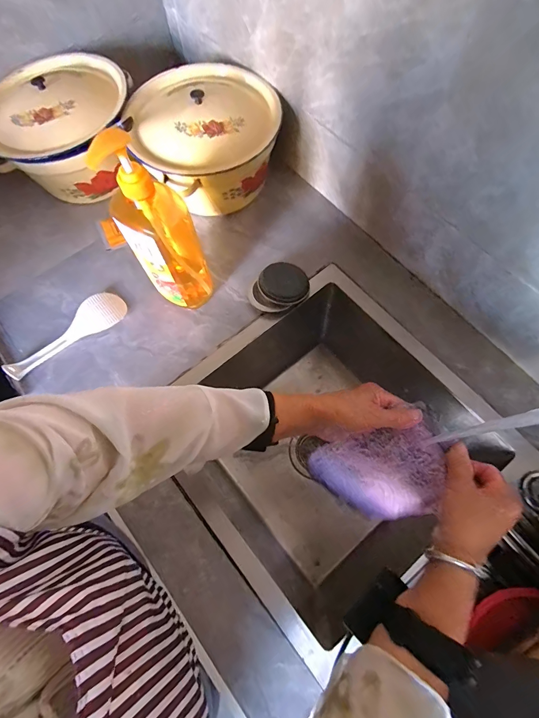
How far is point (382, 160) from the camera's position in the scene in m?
0.502

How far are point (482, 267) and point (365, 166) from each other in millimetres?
235

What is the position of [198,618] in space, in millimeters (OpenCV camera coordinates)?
(-87, 318, 406)

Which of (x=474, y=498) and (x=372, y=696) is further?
(x=474, y=498)

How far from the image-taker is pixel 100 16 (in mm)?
621

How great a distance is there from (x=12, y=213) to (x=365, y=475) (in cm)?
77.3

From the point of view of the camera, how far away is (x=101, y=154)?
33.9 centimetres

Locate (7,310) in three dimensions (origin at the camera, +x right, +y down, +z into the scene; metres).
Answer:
(-0.440, -0.080, 0.579)

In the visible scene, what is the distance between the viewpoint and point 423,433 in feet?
1.224

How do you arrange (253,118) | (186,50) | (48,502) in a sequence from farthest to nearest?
(186,50) > (253,118) > (48,502)

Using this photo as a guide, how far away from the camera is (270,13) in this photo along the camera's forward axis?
1.628ft

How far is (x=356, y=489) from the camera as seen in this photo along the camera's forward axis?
0.485m

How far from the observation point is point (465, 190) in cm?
42.4

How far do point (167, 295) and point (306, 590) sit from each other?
56.1cm

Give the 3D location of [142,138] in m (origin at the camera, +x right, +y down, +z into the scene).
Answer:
(-0.195, -0.339, 0.538)

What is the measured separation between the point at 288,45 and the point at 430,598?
2.297 feet

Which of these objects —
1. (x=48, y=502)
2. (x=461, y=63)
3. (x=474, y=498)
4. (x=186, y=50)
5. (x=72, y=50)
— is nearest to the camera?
(x=48, y=502)

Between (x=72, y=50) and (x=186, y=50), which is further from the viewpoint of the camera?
(x=186, y=50)

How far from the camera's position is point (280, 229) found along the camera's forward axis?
63.1cm

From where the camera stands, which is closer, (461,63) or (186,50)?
(461,63)

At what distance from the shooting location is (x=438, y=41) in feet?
1.162

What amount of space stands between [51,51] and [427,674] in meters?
0.975

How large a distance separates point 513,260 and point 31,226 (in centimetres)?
79.1
